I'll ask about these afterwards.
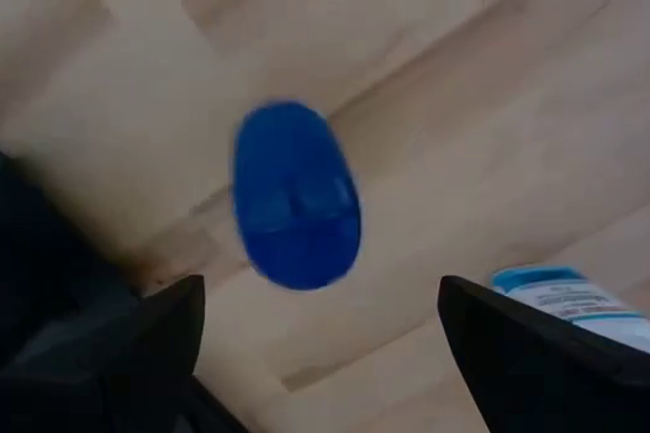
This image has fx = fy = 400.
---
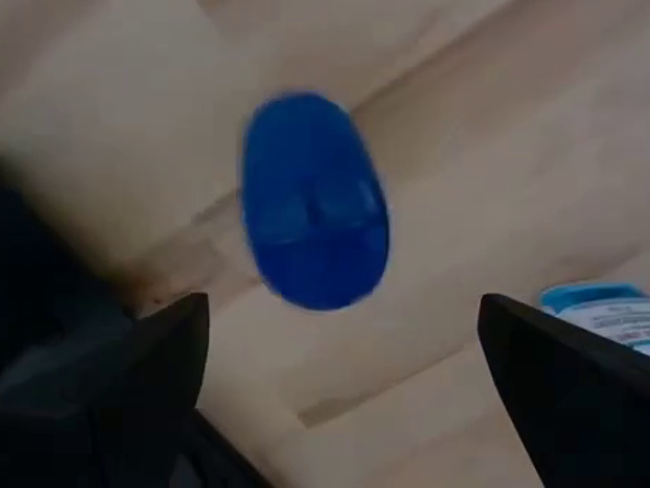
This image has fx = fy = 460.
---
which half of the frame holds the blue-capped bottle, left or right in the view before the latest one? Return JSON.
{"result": "right"}
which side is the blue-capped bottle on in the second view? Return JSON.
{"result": "right"}
